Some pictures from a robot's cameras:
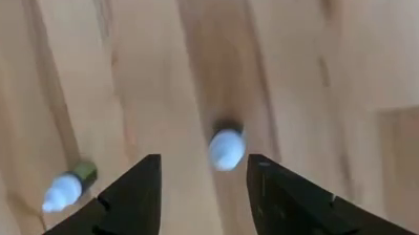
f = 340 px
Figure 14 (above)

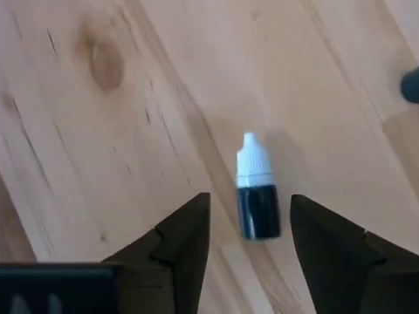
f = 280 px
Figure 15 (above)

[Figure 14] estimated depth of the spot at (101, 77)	0.22 m
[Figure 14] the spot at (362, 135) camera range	0.21 m
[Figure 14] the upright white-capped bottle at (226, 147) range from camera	0.19 m
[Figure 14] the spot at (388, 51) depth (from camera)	0.19 m
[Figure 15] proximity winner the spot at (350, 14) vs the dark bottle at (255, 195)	The dark bottle at (255, 195)
